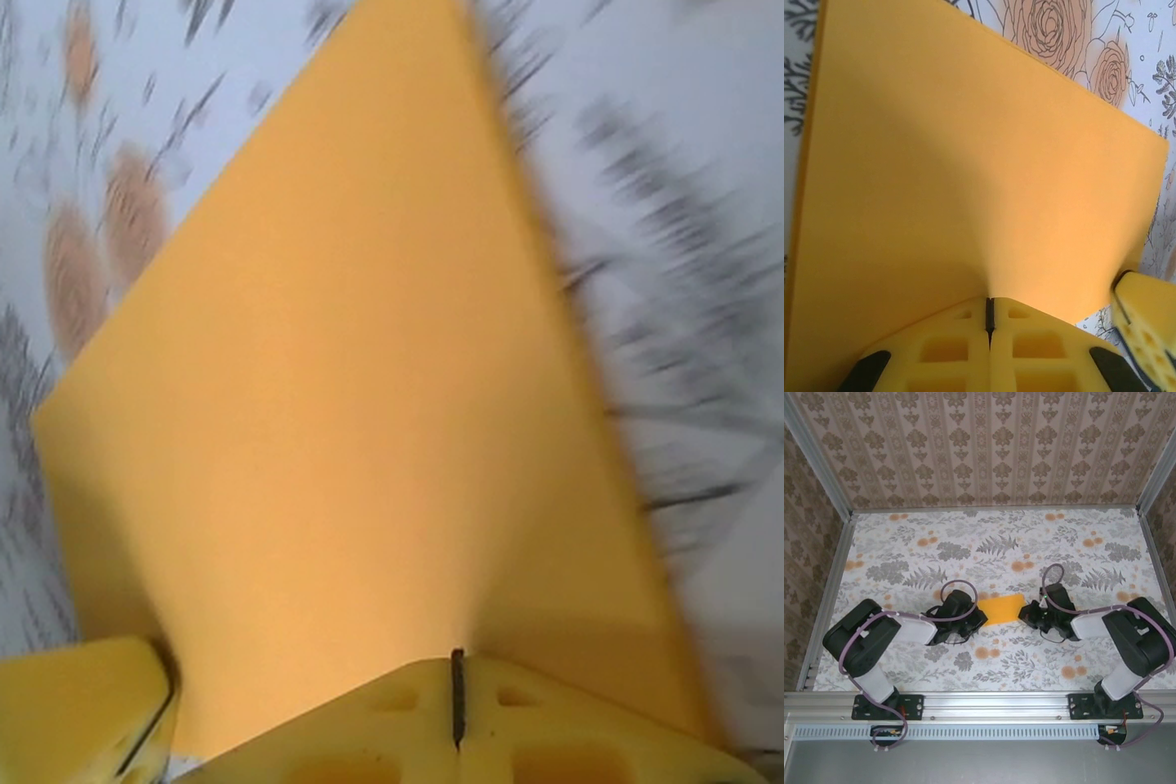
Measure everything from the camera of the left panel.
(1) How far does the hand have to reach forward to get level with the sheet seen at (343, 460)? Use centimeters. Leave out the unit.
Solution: 2.4
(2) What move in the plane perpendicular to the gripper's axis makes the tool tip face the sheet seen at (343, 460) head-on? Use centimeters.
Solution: 1.5 to the left, then 1.9 up
